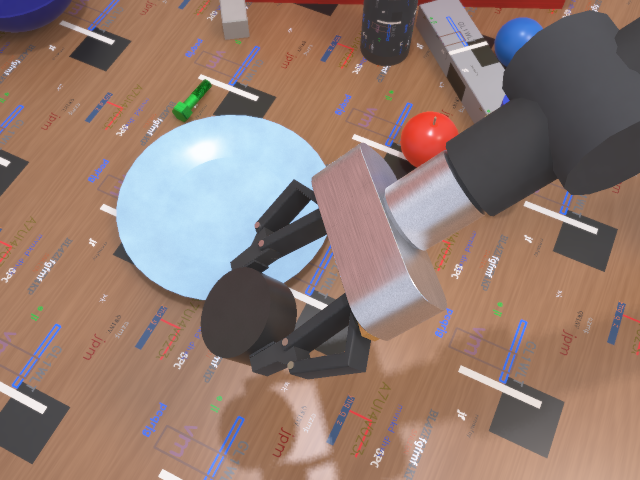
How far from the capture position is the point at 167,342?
60.2 cm

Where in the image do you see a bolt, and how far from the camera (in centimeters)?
(191, 101), 71.8 centimeters

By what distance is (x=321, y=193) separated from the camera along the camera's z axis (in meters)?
0.391

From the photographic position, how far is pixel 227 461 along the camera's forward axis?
0.553 meters

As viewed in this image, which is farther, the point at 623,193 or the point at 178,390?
the point at 623,193

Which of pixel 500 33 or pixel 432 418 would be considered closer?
pixel 432 418

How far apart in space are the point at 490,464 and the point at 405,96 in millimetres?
403

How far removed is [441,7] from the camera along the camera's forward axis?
76.1 cm

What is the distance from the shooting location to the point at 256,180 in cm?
68.2

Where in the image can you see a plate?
(211, 199)

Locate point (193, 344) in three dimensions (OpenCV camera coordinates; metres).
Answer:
(-0.116, 0.096, 0.601)

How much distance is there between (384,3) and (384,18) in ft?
0.065

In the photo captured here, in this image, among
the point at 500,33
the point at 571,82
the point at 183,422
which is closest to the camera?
the point at 571,82

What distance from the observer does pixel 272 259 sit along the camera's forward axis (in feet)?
1.417

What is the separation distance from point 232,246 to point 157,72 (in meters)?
0.250

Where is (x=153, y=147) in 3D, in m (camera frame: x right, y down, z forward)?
(-0.175, -0.097, 0.685)

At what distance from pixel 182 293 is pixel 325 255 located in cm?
14.3

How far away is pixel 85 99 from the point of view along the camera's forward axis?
736 mm

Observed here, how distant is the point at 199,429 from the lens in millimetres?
565
